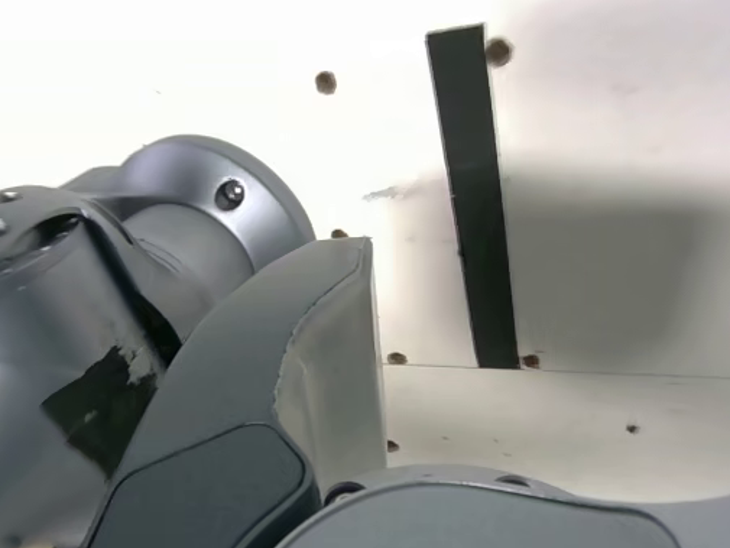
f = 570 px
**Range to the spot at pixel (x=551, y=330)? Use centimetres.**
~24.6 centimetres

**The spot at pixel (x=551, y=330) from the spot at pixel (x=516, y=87), distance? Use centimetres.**
~10.6 centimetres

**What's the range from the camera to the spot at pixel (x=480, y=287)? Use centimetres.**
~24.5 centimetres

**Let me know whether the spot at pixel (x=336, y=86) is farther from the camera than 50 centimetres. True or false?**
false

**quick check: the spot at pixel (x=279, y=172) or the spot at pixel (x=516, y=87) closer to cam?**
the spot at pixel (x=516, y=87)

**what is distance of the spot at pixel (x=532, y=139) to the camera
Use centimetres.**
~20.5 centimetres

